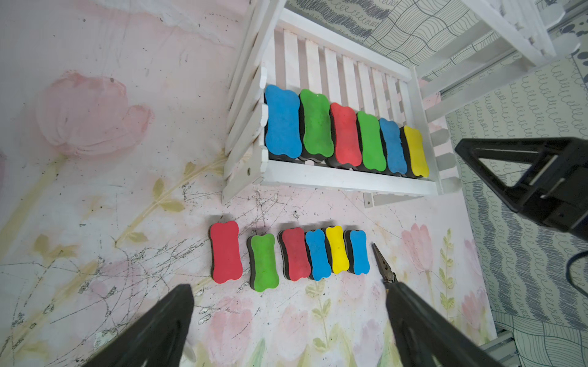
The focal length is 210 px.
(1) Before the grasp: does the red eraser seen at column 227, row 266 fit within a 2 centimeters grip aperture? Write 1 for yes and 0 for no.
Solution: 0
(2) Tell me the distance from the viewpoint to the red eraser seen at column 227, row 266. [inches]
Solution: ~10.5 inches
